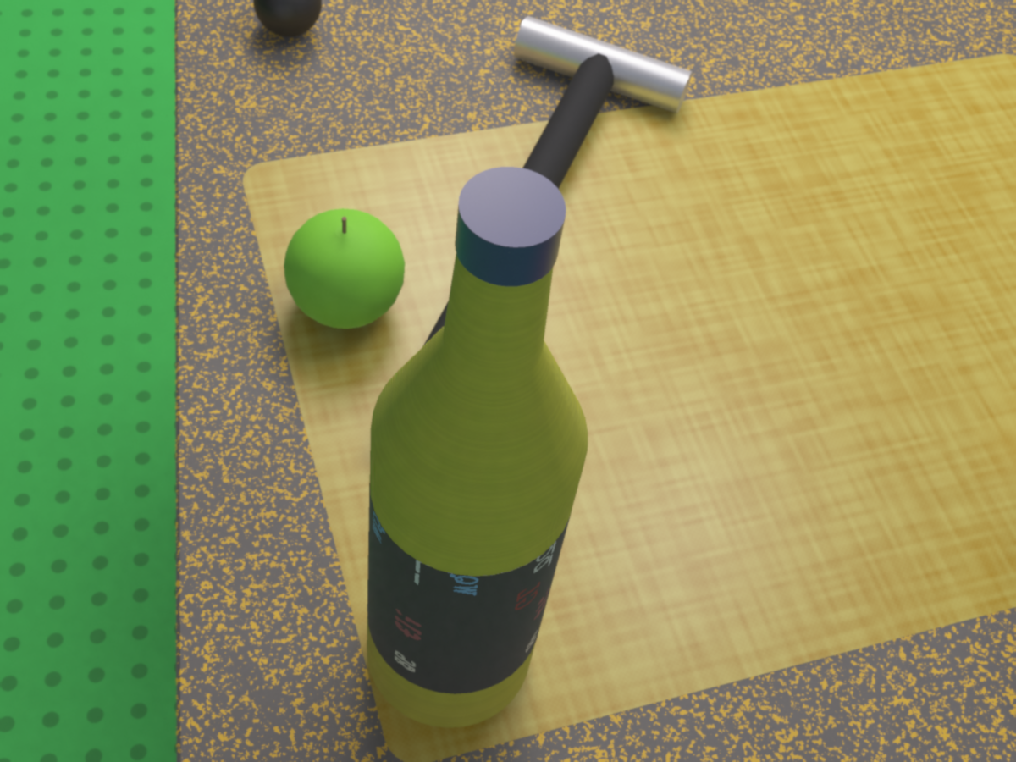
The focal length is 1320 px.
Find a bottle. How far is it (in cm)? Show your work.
Position in the image: (474, 469)
Edges: (370, 445), (587, 449)
Span in pixels = √((587 − 370)² + (449 − 445)²) = 217 px
Physical span ≈ 7.4 cm
Distance from the camera = focal length × physical span ÷ span in pixels = 1320 × 7.4 ÷ 217 = 45.0 cm
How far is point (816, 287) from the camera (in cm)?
75.9
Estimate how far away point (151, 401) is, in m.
1.392
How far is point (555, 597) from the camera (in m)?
0.631
